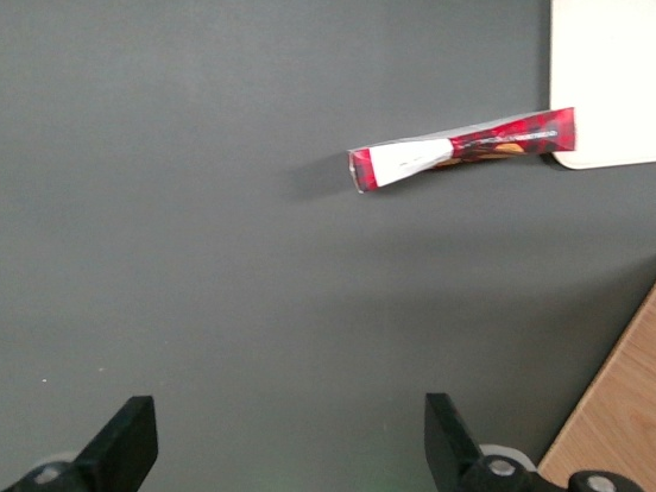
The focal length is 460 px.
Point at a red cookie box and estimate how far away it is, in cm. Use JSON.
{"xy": [460, 150], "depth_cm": 42.1}
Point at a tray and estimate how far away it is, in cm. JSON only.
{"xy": [628, 68], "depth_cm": 49.8}
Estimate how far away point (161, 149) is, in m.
0.536
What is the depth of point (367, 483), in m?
0.649
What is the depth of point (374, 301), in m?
0.578
